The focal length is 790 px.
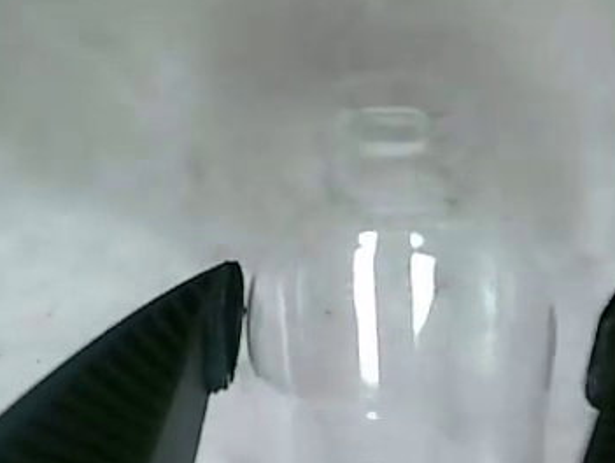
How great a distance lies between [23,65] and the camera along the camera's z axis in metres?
0.117

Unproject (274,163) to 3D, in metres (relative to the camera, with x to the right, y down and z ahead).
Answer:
(-0.005, -0.011, 0.126)

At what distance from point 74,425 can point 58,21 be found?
0.058 metres

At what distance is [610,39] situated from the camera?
11.7 centimetres

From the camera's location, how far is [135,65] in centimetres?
11.7

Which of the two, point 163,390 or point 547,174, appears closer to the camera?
point 163,390

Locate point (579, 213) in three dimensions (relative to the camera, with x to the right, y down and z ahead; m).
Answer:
(0.045, -0.003, 0.132)

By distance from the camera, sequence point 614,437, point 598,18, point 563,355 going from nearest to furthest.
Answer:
point 614,437 → point 598,18 → point 563,355

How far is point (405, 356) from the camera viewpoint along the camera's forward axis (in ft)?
0.475

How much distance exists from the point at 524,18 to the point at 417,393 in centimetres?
7.1

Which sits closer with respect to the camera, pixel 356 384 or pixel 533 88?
pixel 533 88

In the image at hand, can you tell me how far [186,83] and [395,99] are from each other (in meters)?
0.032

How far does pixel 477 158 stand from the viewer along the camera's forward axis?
0.127 meters

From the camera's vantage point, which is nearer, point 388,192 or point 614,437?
point 614,437

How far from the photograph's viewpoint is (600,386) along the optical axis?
10.9cm

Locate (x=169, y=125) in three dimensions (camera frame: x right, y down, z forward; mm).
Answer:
(-22, -17, 122)

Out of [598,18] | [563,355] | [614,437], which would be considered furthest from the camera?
[563,355]

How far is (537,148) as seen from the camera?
126mm

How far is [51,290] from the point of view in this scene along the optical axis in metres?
0.138

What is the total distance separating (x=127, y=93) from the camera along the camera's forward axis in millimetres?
119

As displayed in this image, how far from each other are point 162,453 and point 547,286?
0.076m

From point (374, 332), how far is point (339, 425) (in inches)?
0.92
